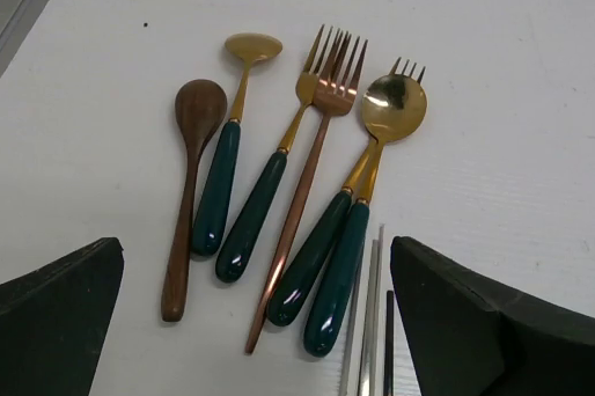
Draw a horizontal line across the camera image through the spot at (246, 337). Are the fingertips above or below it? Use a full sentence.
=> The fingertips appear above the spot at (246, 337) in the camera image.
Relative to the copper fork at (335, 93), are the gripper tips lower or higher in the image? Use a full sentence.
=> The gripper tips are lower in the image.
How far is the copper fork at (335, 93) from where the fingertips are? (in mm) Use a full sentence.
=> The copper fork at (335, 93) sits 175 mm from the gripper's fingertips.
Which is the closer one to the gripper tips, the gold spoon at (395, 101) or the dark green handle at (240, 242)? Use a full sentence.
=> Among the gold spoon at (395, 101) and the dark green handle at (240, 242), the end effector's fingertips are closer to the dark green handle.
